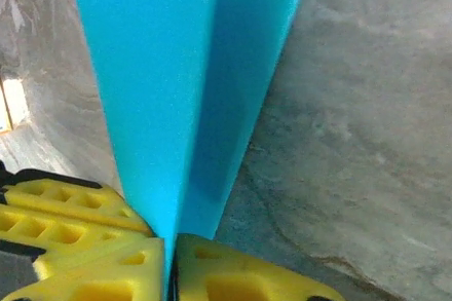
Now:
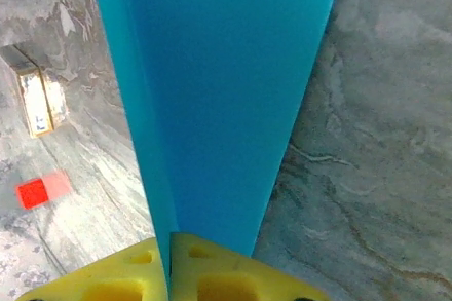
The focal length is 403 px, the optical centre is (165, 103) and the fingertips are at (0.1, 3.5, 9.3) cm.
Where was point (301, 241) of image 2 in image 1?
[227, 232]
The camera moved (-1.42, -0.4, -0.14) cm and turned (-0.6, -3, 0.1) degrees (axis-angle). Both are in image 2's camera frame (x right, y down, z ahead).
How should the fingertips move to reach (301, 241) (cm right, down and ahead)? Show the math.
Match in image 1: (227, 232)
Lens distortion: small
Corrected for the turn = (227, 232) rotated by (0.6, 3, -0.1) degrees = (249, 228)
Parallax in x = 249 - 301 = -52 px
Pixels from centre = 249 - 165 = 84 px
Depth = (focal length × move right - pixels from centre × move ahead) / parallax = (403 × (-1.42) - 84 × (-0.14)) / (-52) = (-572.26 - (-11.76)) / (-52) = -560.5 / (-52) = 10.8 cm
Right of the camera = (x - centre x) × depth / focal length = (301 - 165) × 10.8 / 403 = 3.6 cm
Down from the camera = (y - centre y) × depth / focal length = (241 - 103) × 10.8 / 403 = 3.7 cm
From the fingertips = (right, down, depth) - fingertips = (3.6, 3.7, 10.8) - (0.1, 3.5, 9.3) = (3.5, 0.2, 1.5) cm
Between the fingers? maybe
